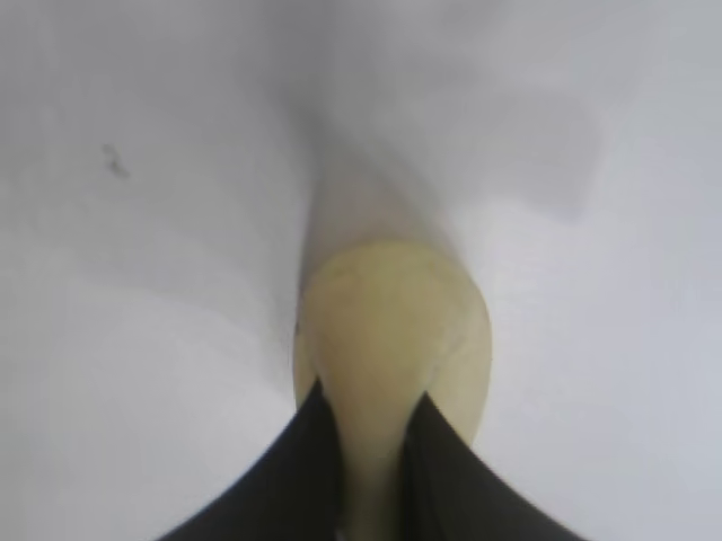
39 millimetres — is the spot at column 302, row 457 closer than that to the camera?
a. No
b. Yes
a
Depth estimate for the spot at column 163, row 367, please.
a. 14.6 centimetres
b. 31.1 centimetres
a
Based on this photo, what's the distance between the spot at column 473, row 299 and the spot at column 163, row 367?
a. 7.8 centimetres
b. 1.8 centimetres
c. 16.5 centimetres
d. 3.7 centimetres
a
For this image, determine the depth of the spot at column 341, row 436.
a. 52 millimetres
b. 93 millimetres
b
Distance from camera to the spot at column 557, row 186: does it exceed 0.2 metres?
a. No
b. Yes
a
